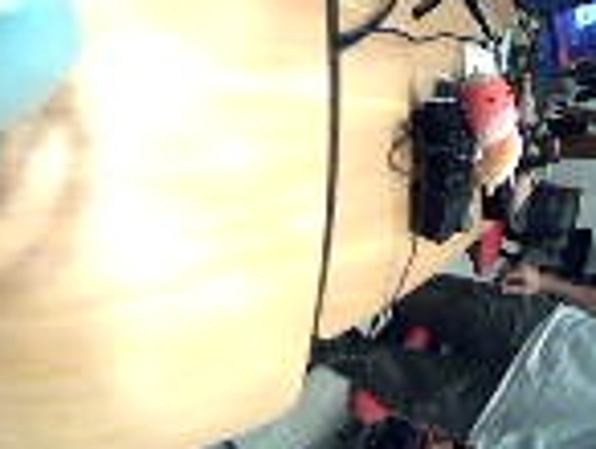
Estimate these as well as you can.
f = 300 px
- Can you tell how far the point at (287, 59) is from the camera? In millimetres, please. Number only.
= 200
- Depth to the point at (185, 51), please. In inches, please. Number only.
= 5.9
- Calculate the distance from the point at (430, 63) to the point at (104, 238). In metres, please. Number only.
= 0.489
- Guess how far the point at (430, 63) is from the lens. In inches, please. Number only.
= 16.9
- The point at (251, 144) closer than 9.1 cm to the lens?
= No
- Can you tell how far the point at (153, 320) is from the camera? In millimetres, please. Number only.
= 196
